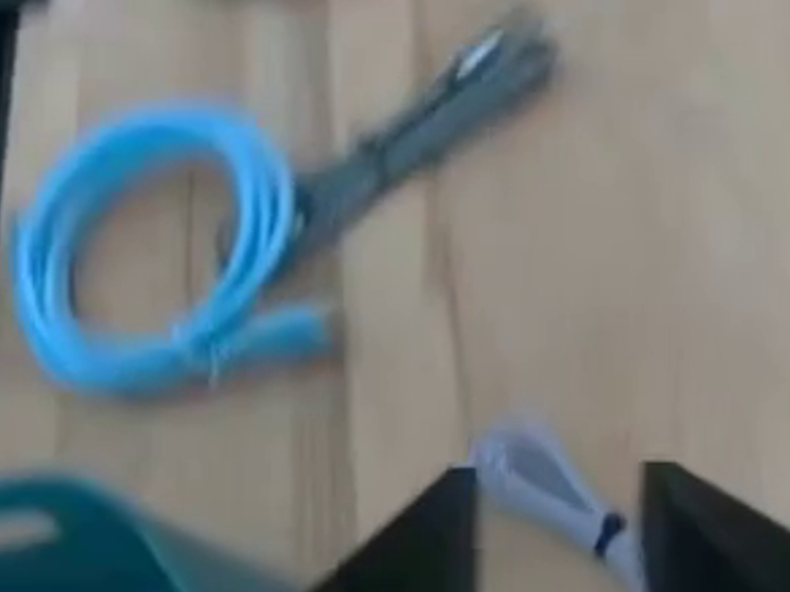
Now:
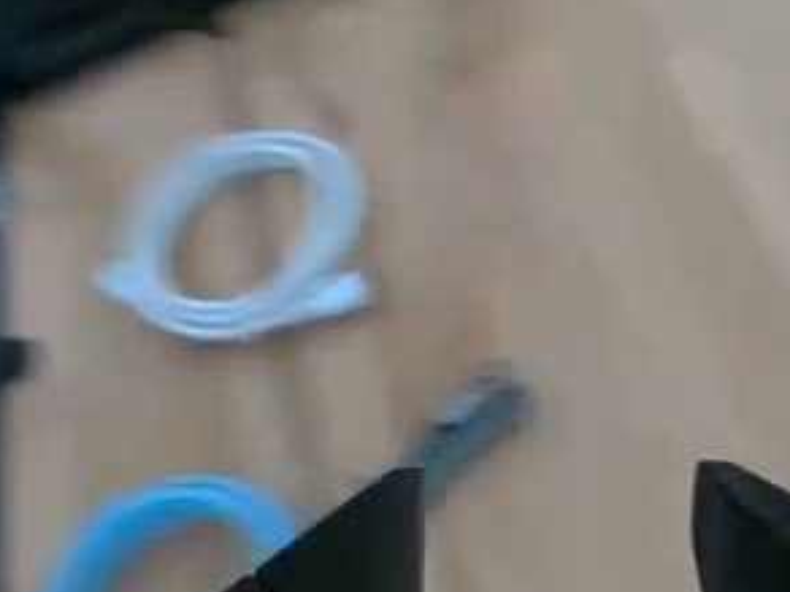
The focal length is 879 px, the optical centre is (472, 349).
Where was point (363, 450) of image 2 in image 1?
[374, 100]
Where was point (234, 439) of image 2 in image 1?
[241, 80]
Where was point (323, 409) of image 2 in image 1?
[336, 56]
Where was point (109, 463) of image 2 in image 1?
[115, 96]
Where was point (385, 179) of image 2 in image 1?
out of view
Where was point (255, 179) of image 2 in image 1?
out of view
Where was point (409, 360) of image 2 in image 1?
[436, 10]
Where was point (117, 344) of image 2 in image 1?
out of view
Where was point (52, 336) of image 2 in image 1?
out of view
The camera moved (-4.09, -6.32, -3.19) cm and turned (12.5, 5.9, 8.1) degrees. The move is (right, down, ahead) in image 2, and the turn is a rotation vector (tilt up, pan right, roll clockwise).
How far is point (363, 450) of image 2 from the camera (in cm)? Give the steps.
Match in image 1: (374, 100)
Lens distortion: small
Corrected for the turn = (374, 100) rotated by (-12.5, -5.9, -8.1) degrees = (266, 317)
Shift in y = 317 − 450 = -133 px
Pixels from centre = 317 − 349 = -32 px
Depth = (focal length × move down − pixels from centre × move ahead) ÷ shift = (879 × (-6.32) − (-32) × (-3.19)) ÷ (-133) = (-5555.28 − 102.08) ÷ (-133) = -5657.36 ÷ (-133) = 42.5 cm
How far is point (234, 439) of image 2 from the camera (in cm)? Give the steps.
Match in image 1: (241, 80)
Lens distortion: small
Corrected for the turn = (241, 80) rotated by (-12.5, -5.9, -8.1) degrees = (129, 314)
Shift in y = 314 − 439 = -125 px
Pixels from centre = 314 − 349 = -35 px
Depth = (focal length × move down − pixels from centre × move ahead) ÷ shift = (879 × (-6.32) − (-35) × (-3.19)) ÷ (-125) = (-5555.28 − 111.65) ÷ (-125) = -5666.93 ÷ (-125) = 45.3 cm
